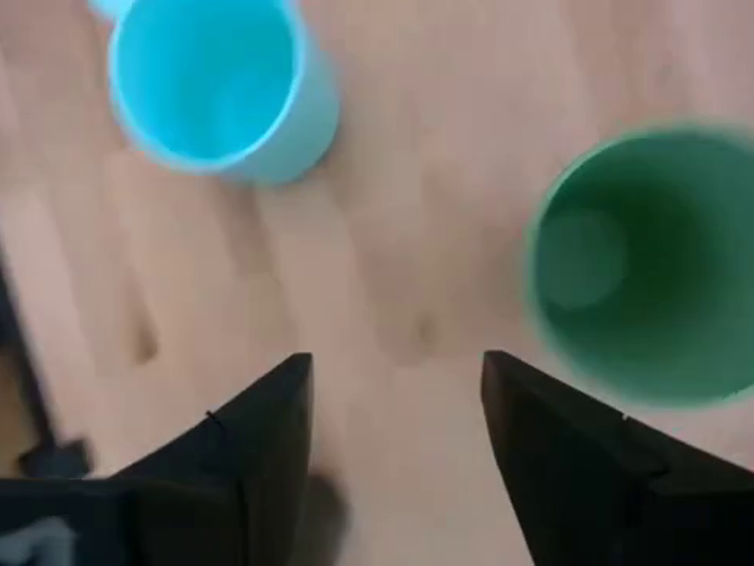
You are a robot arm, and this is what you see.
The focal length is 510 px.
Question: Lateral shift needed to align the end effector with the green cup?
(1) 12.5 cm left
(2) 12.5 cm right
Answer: 2

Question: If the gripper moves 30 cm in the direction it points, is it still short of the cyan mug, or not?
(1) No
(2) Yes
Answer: 1

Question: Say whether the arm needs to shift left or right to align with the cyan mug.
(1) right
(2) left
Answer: 2

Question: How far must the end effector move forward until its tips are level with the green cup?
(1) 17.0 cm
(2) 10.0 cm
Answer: 2

